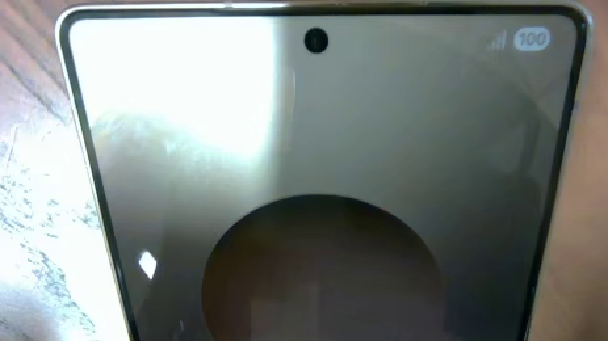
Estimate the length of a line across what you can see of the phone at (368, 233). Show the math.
Real size ~ 8.2 cm
Opposite edges: (105, 233), (546, 233)
Size in the image = 546 - 105 = 441 px
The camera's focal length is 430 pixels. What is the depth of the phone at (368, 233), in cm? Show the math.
Distance from the camera = focal length * real size / size in the image = 430 * 8.2 / 441 = 8.0 cm
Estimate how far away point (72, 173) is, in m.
0.159
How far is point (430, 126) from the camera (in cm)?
7.2
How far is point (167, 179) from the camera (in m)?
0.076
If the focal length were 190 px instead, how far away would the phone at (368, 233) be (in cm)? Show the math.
Distance from the camera = focal length * real size / size in the image = 190 * 8.2 / 441 = 3.5 cm
